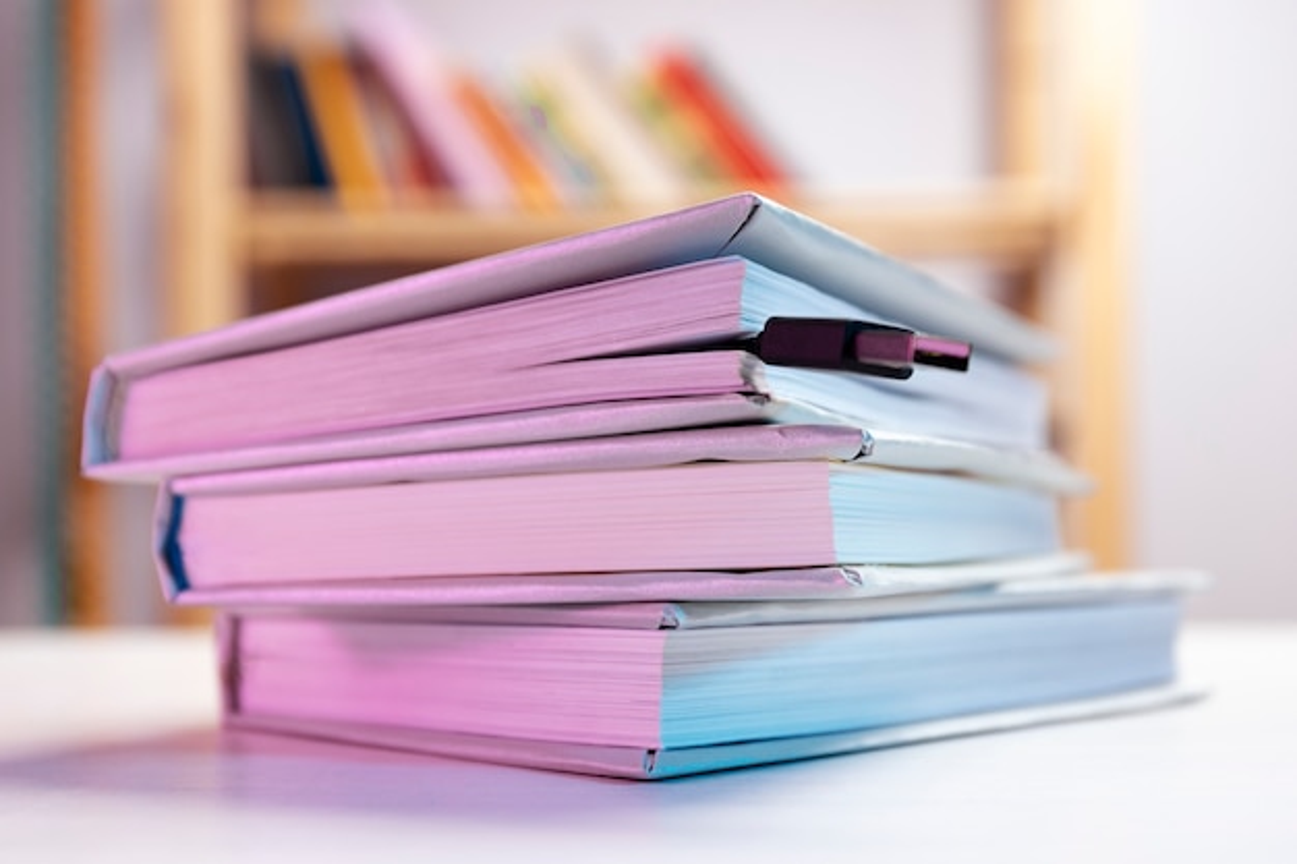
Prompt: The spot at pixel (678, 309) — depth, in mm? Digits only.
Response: 439

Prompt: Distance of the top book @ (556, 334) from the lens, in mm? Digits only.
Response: 456

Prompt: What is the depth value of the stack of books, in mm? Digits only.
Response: 454

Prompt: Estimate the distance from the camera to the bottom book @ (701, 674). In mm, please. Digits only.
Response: 444

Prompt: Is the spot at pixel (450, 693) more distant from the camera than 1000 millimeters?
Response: No

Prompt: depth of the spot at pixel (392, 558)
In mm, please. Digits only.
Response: 496

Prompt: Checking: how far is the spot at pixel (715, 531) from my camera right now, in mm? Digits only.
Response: 445

